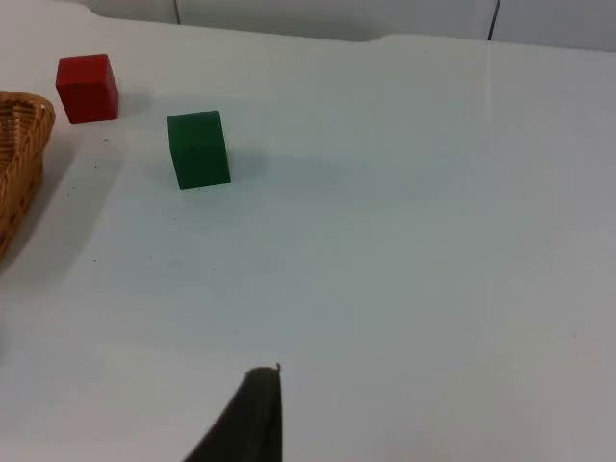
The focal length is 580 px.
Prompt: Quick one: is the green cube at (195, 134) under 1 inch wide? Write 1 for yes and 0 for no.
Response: 0

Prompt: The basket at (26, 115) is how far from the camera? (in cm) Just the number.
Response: 54.0

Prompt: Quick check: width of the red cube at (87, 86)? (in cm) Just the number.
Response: 5.8

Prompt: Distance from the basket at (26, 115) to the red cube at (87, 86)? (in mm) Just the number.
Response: 71

